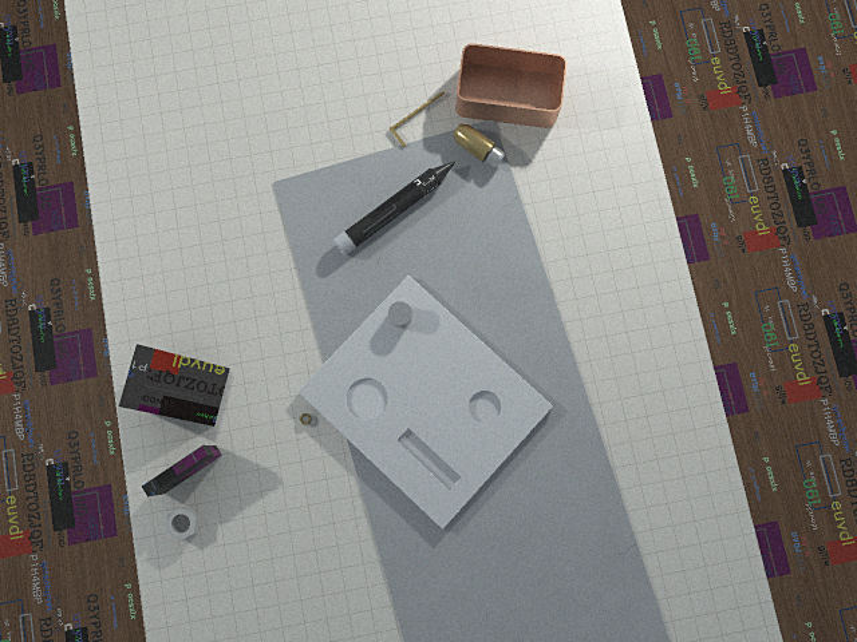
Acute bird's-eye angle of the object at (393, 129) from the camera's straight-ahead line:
54 deg
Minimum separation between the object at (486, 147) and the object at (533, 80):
0.013 m
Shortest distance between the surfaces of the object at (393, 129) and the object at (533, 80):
0.012 m
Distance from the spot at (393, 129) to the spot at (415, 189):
0.071 m
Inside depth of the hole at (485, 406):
0.004 m
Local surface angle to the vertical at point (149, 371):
50 deg
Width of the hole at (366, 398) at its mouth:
0.038 m
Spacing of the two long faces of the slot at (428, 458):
0.016 m
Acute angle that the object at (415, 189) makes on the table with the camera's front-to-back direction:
53 deg
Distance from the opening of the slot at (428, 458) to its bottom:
0.004 m
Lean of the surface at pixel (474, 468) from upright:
90 deg
